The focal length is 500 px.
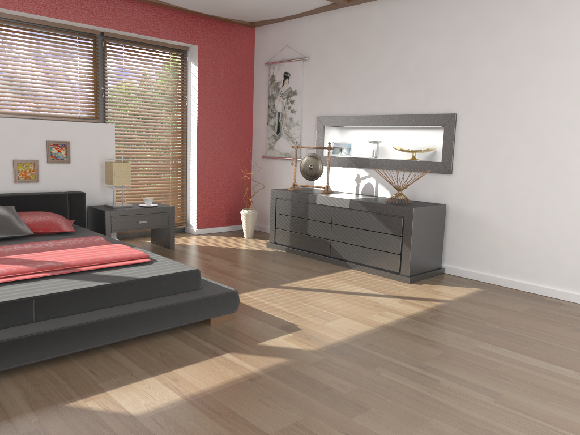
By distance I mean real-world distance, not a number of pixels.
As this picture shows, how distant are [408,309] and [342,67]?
2744 mm

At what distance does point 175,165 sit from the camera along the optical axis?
5.76 metres

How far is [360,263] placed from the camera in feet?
14.3

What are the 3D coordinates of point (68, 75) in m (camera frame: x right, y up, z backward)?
(-2.11, 1.35, -4.77)

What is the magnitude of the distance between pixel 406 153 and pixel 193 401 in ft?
11.5

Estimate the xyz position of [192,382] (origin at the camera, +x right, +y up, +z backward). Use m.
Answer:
(-0.43, -0.73, -2.23)

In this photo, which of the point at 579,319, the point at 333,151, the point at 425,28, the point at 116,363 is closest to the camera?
the point at 116,363

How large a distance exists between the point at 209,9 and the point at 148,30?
68 centimetres

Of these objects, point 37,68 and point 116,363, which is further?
point 37,68

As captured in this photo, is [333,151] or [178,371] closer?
[178,371]

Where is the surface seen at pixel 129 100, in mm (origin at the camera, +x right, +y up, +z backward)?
(-1666, 1214, -5212)

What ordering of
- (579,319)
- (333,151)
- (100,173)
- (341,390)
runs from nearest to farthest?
(341,390) < (579,319) < (100,173) < (333,151)

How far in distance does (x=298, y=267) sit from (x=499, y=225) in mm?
1689

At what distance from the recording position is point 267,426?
6.24 feet

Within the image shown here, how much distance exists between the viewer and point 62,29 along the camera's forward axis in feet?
15.5

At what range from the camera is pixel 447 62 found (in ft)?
13.9

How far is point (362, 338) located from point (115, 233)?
3.11 metres

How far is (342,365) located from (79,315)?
4.33 ft

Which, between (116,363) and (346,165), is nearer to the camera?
(116,363)

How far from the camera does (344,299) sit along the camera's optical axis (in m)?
3.51

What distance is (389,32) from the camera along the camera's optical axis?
4.63 m

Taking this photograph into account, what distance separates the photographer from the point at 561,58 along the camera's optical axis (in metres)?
3.61

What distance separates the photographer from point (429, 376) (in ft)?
7.76
